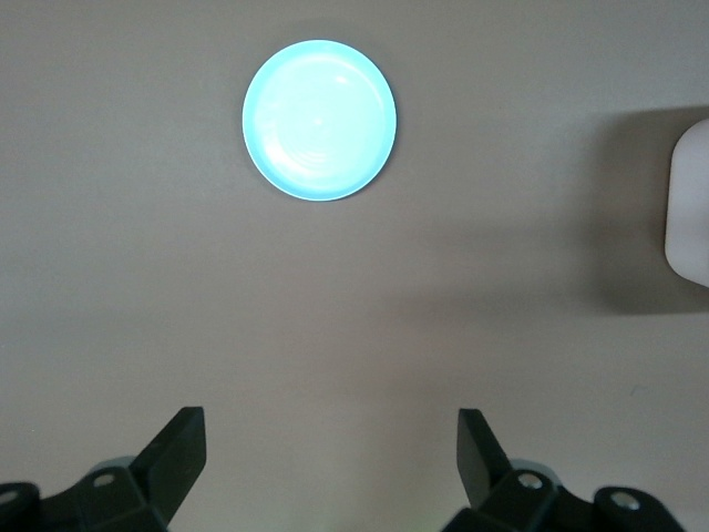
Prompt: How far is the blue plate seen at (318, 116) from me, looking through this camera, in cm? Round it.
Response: About 53 centimetres

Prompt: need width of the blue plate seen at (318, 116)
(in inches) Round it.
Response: About 7 inches

